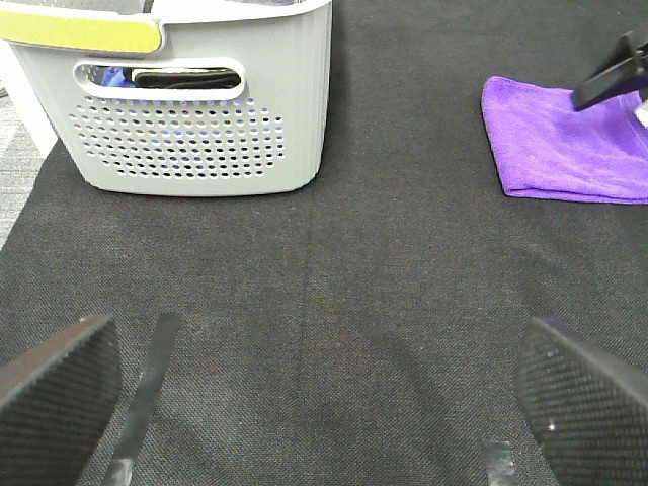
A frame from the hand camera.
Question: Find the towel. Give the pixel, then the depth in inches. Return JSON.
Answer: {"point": [567, 143], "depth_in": 19.3}

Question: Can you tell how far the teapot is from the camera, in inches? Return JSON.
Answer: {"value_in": null}

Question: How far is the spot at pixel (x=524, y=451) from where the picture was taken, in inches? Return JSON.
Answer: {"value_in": 12.7}

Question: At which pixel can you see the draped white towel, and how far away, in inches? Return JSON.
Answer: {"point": null, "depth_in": null}

